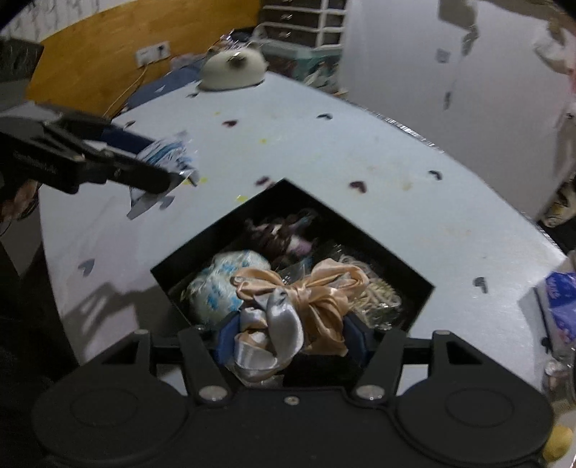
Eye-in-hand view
point-to-point distance the black box at [288, 191]–point [133, 299] = 8.6 inches
the black box at [288, 191] depth from viewpoint = 11.4 inches
point [133, 299] camera distance = 10.5 inches
point [257, 261] distance from viewpoint = 9.0 inches
camera range to the sachet at [166, 155] = 6.8 inches
distant one of point [291, 110], point [388, 369] = point [291, 110]
distance camera to point [183, 220] = 13.3 inches
